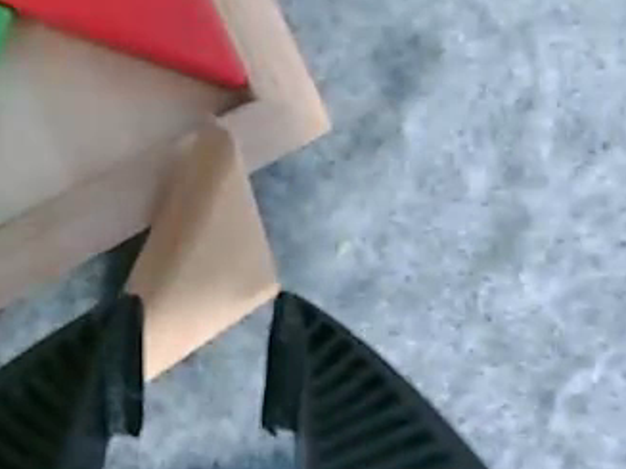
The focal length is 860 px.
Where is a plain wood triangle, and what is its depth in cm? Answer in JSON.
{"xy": [205, 267], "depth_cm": 12.4}
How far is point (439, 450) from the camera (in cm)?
9.3
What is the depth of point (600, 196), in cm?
15.9
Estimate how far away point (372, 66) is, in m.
0.147
